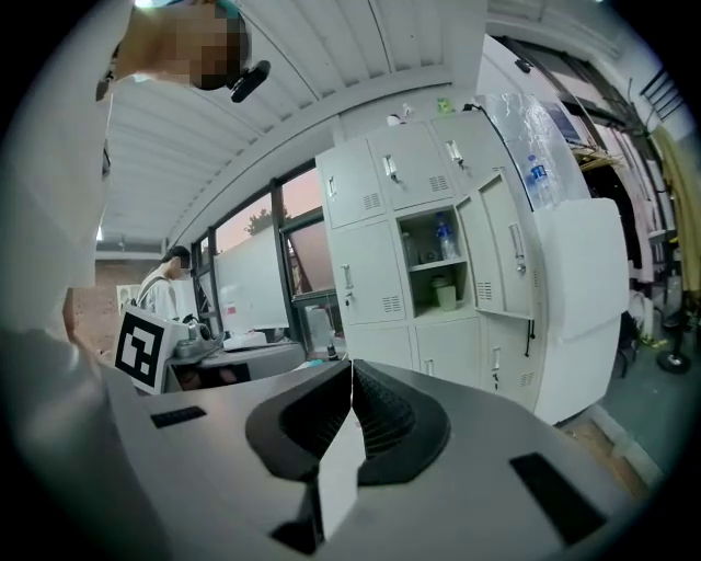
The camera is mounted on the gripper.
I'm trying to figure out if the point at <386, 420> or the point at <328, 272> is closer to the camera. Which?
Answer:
the point at <386, 420>
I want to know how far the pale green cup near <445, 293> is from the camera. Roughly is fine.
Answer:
64 cm
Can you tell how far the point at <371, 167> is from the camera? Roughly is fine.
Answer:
67 cm
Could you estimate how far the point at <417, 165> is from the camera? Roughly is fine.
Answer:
60 cm
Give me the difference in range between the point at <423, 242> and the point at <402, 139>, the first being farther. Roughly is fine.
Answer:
22 cm
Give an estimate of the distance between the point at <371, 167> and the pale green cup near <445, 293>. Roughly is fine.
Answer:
65 cm
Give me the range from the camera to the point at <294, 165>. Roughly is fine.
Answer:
168 cm
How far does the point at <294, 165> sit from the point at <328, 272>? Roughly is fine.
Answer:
135 cm
